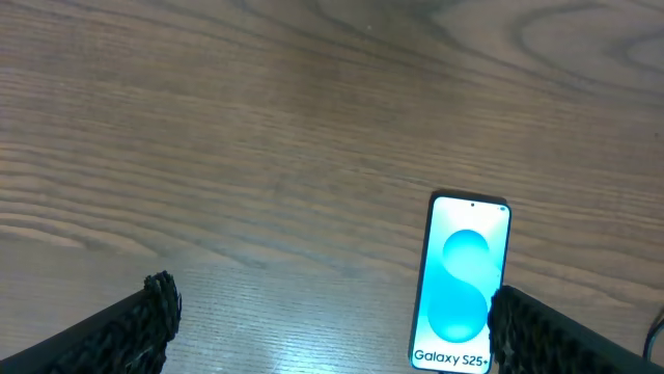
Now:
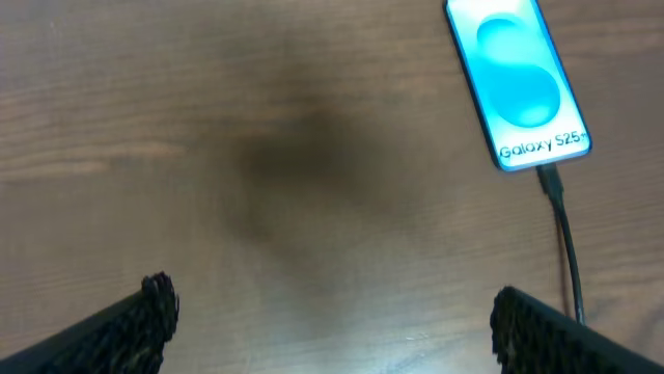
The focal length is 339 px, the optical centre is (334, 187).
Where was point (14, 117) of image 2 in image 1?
[4, 171]
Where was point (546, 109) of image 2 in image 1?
[467, 330]
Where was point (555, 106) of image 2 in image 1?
[476, 331]
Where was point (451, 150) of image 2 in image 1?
[379, 333]
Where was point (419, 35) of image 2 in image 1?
[397, 221]
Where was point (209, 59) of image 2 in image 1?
[202, 177]
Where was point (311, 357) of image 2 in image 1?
out of view
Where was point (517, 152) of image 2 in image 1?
[428, 358]
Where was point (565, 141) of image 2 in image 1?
[470, 362]
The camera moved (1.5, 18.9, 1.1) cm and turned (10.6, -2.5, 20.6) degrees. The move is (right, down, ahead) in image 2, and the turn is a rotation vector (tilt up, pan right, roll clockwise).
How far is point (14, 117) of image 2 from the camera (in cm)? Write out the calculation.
Match in image 1: (4, 171)
Lens distortion: small
With the camera's turn undone = (4, 171) rotated by (-10.6, 2.5, -20.6) degrees = (45, 347)
Disparity in y = 347 − 117 = 230 px
Pixels from centre = 347 − 187 = 160 px
Depth = (focal length × move down − pixels from centre × move ahead) ÷ disparity = (339 × 18.9 − 160 × 1.1) ÷ 230 = (6407.1 − 176) ÷ 230 = 6231.1 ÷ 230 = 27.1 cm
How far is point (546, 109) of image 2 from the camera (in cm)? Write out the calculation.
Match in image 1: (467, 330)
Lens distortion: small
With the camera's turn undone = (467, 330) rotated by (-10.6, 2.5, -20.6) degrees = (556, 346)
Disparity in y = 346 − 109 = 237 px
Pixels from centre = 346 − 187 = 159 px
Depth = (focal length × move down − pixels from centre × move ahead) ÷ disparity = (339 × 18.9 − 159 × 1.1) ÷ 237 = (6407.1 − 174.9) ÷ 237 = 6232.2 ÷ 237 = 26.3 cm
